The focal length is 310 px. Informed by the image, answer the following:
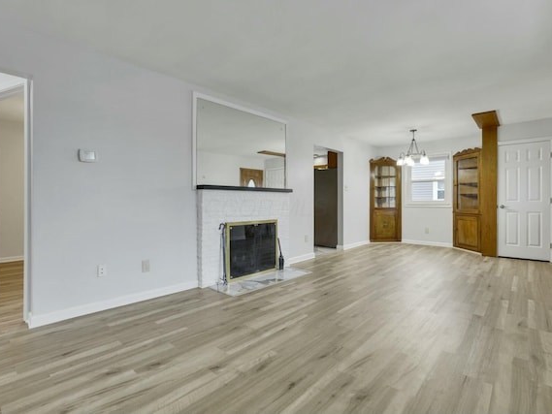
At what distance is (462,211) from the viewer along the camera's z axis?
660cm

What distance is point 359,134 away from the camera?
21.4 ft

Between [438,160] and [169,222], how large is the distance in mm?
6372

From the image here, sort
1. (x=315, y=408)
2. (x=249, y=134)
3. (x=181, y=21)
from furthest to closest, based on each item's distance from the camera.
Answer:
(x=249, y=134) > (x=181, y=21) > (x=315, y=408)

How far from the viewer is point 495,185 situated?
5.82m

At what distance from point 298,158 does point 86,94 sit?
3324mm

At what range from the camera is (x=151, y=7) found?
88.1 inches

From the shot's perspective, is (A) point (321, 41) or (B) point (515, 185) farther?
(B) point (515, 185)

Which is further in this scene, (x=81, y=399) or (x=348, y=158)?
(x=348, y=158)

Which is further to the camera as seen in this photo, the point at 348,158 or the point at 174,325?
the point at 348,158

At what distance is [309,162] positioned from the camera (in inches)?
220

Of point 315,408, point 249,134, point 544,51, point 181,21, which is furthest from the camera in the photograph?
point 249,134

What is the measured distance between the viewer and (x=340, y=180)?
6703 millimetres

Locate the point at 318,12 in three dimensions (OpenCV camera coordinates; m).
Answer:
(0.32, -1.46, 2.30)

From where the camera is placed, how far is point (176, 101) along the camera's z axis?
352 centimetres

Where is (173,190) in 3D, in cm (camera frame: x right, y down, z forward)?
(-119, -19, 350)

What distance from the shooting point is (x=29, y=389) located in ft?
5.61

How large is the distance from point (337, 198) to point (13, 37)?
5665 millimetres

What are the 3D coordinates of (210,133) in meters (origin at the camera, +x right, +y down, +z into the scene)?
(-0.84, -0.93, 3.85)

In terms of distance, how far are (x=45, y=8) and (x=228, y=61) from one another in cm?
152

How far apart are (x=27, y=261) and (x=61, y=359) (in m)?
1.01

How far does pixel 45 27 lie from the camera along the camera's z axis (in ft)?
8.04

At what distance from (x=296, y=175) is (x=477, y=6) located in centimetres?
336
